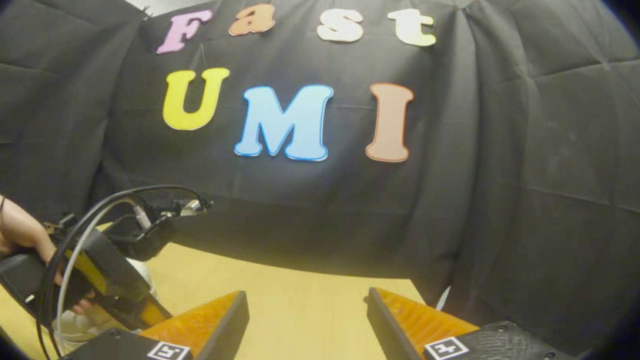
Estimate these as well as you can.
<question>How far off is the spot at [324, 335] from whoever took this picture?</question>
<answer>40.3 centimetres.</answer>
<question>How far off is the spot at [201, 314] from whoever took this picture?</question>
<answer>10.3 centimetres.</answer>
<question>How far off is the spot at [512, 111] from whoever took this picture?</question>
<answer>57.2 centimetres.</answer>
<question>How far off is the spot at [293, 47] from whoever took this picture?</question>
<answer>83.4 centimetres.</answer>
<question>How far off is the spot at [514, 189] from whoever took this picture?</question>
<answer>55.4 centimetres.</answer>
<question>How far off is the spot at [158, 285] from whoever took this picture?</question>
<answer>46.2 centimetres.</answer>
